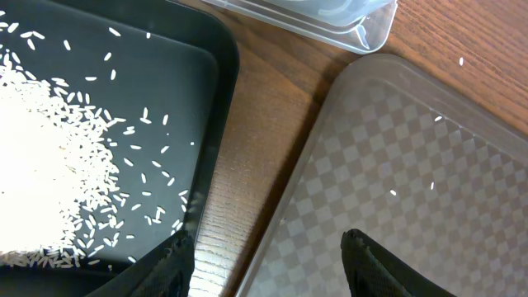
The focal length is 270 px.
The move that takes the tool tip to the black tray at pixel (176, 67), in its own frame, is 0.059 meters left, 0.042 meters up and 0.114 meters forward.
